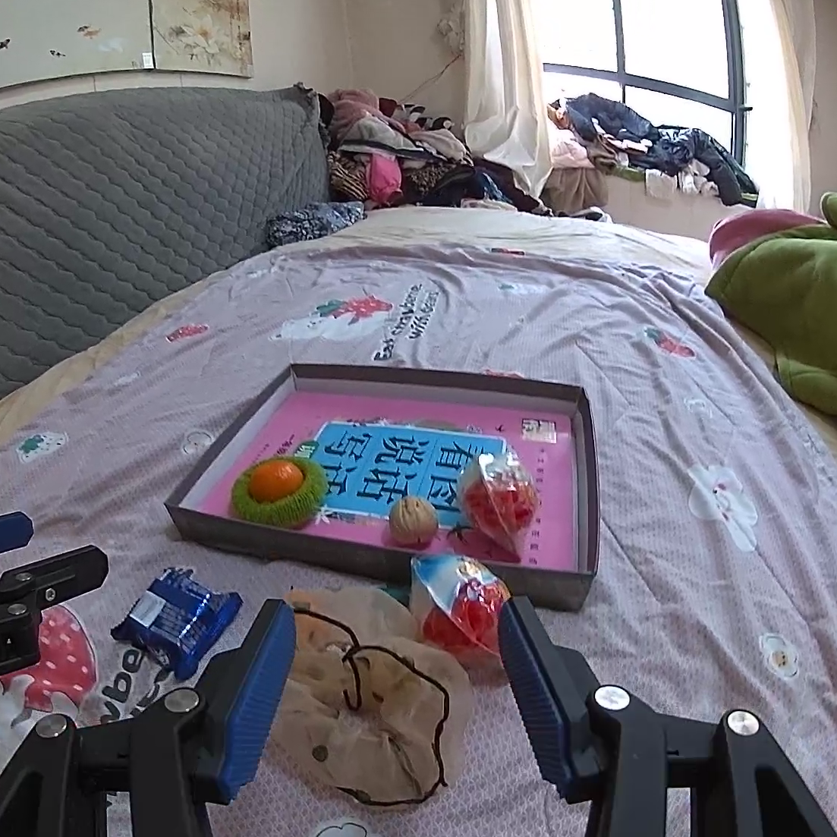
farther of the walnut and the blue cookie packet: the walnut
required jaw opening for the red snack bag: 2 in
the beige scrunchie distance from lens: 8 in
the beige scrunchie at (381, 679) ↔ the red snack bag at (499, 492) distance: 5 in
